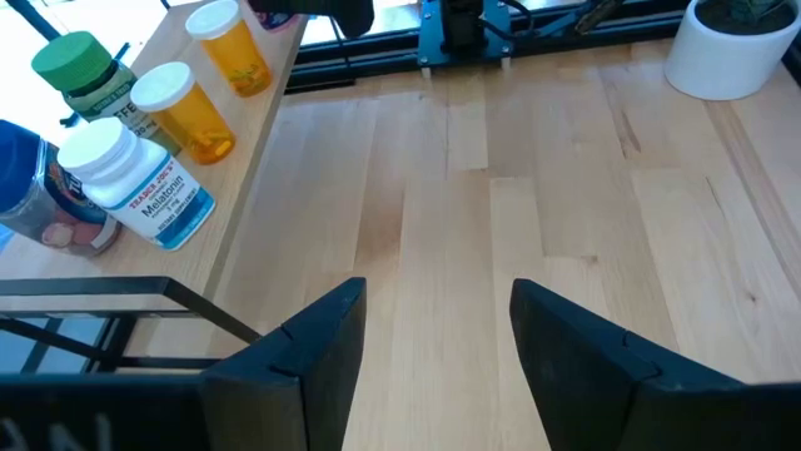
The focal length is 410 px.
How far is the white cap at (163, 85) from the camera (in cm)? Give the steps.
Real size ≈ 4.3 cm
Endpoints: (132, 102), (190, 72)
Size in the image = √((190 − 132)² + (102 − 72)²) = 65 px
Depth = focal length × real size ÷ size in the image = 410 × 4.3 ÷ 65 = 27.1 cm
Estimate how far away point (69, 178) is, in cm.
26.3
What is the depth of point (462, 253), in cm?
39.7
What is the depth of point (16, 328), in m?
0.30
